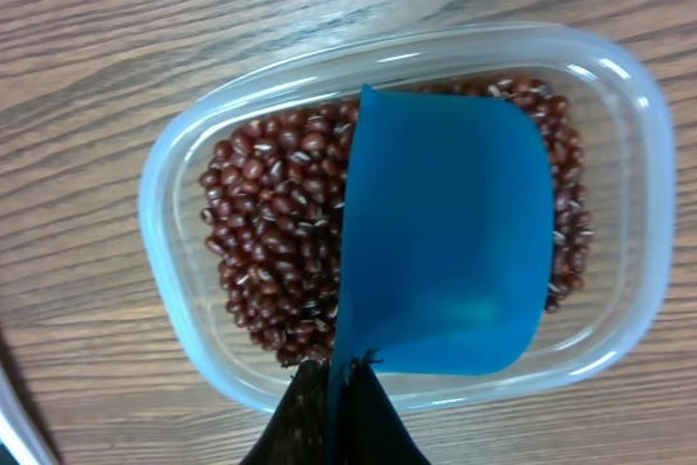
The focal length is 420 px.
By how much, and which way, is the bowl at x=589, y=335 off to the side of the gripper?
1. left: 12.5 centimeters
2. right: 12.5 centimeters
2
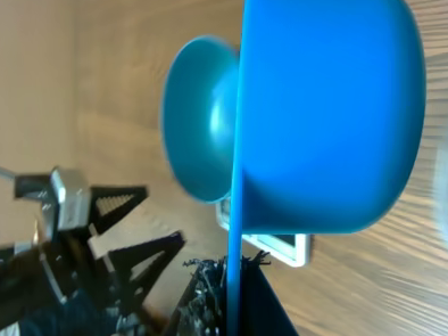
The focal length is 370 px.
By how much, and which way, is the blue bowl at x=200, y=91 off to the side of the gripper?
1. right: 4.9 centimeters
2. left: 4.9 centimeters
2
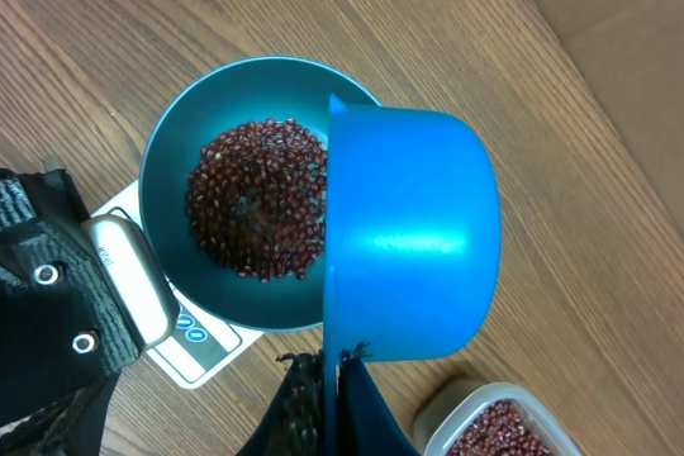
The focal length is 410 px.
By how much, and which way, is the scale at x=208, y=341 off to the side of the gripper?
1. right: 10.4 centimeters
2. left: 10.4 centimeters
2
